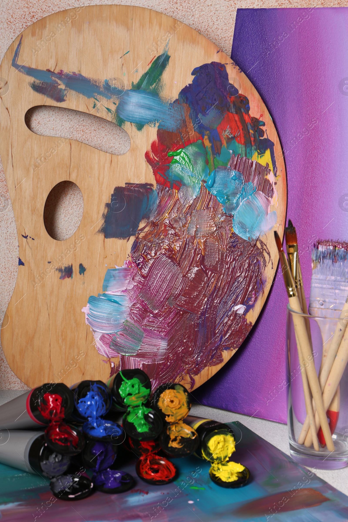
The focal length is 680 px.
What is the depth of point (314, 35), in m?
0.679
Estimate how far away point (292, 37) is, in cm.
68.9
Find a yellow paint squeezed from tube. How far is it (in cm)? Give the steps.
Location: (226, 471)
Endpoints: (209, 470), (245, 469)
Span in the image = sqrt((245 - 209)^2 + (470 - 469)^2) = 36 px
Real span ≈ 2.9 cm
Distance = focal length * real span / span in the image = 680 * 2.9 / 36 = 54.8 cm
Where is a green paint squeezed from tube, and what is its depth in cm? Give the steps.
Location: (135, 402)
Endpoints: (121, 372), (143, 432)
Span in the image = sqrt((143 - 121)^2 + (432 - 372)^2) = 64 px
Real span ≈ 5.4 cm
Distance = focal length * real span / span in the image = 680 * 5.4 / 64 = 57.4 cm
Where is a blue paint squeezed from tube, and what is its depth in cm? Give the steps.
Location: (94, 415)
Endpoints: (86, 393), (115, 441)
Span in the image = sqrt((115 - 86)^2 + (441 - 393)^2) = 56 px
Real span ≈ 4.6 cm
Distance = focal length * real span / span in the image = 680 * 4.6 / 56 = 55.9 cm
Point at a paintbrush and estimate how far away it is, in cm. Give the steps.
Location: (302, 302)
Endpoints: (290, 221), (315, 449)
Span in the image = sqrt((315 - 290)^2 + (449 - 221)^2) = 229 px
Real span ≈ 20.6 cm
Distance = focal length * real span / span in the image = 680 * 20.6 / 229 = 61.2 cm
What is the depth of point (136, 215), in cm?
72.2
